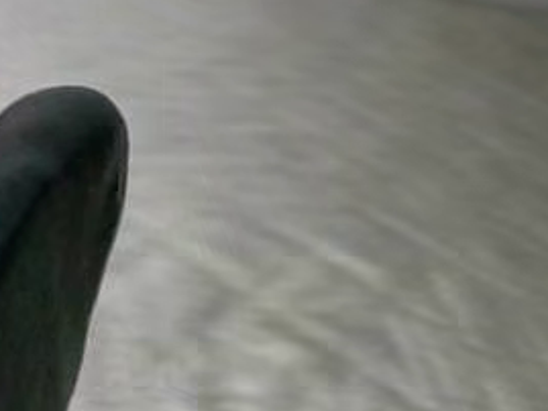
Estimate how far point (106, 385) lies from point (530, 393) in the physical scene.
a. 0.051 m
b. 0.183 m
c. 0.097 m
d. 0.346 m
d.
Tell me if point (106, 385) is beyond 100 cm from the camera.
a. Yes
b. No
b.
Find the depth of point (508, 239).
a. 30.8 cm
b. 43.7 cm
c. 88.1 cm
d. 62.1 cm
c.
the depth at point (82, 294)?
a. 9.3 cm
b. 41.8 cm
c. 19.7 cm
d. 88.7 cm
a.
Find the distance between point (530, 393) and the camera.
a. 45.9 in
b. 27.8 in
b.
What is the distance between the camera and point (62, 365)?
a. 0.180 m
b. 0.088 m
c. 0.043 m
b.
